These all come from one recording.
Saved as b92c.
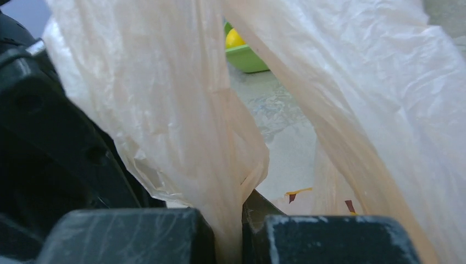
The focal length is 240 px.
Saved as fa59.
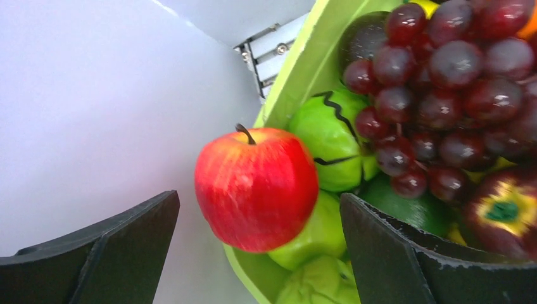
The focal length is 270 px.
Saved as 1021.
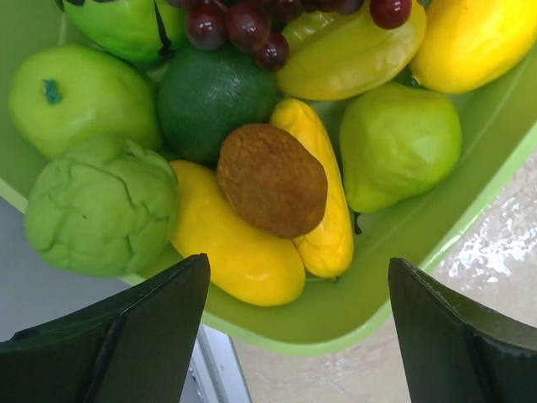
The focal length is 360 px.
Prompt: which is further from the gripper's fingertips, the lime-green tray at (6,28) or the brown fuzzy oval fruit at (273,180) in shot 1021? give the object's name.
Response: lime-green tray

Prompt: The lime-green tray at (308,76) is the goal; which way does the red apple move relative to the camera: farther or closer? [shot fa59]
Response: farther

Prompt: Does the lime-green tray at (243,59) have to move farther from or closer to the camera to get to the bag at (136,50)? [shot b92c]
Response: closer

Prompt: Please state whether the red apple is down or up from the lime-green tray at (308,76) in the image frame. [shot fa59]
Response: down

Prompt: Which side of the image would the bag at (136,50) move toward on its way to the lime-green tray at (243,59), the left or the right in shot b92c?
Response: right

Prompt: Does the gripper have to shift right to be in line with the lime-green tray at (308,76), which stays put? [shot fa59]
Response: yes

